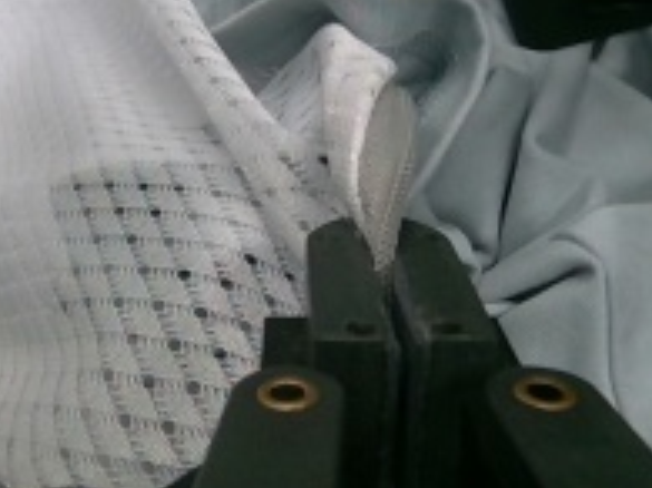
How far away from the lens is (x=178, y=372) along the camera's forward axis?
12.4 cm

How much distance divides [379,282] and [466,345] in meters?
0.02

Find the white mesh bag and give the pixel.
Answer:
(1,188)

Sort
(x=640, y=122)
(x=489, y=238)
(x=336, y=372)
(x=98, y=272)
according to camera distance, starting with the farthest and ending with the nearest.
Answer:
(x=640, y=122), (x=489, y=238), (x=98, y=272), (x=336, y=372)

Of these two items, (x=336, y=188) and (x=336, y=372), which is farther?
(x=336, y=188)

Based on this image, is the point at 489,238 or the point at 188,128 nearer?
the point at 188,128

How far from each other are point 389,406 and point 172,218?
72 millimetres

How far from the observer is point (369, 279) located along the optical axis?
91 millimetres

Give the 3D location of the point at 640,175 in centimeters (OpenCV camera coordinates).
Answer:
(9.0, -2.0, 21.1)

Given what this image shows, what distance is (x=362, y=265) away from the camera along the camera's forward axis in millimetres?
95

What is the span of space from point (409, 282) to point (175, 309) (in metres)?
0.05

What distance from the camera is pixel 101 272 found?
0.465 ft

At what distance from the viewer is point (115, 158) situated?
157 mm

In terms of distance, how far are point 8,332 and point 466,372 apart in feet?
0.39

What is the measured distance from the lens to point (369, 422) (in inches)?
3.08

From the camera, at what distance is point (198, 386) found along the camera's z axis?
0.12 meters

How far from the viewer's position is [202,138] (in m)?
0.15

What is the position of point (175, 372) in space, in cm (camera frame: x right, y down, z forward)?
(-2.6, 2.2, 12.4)
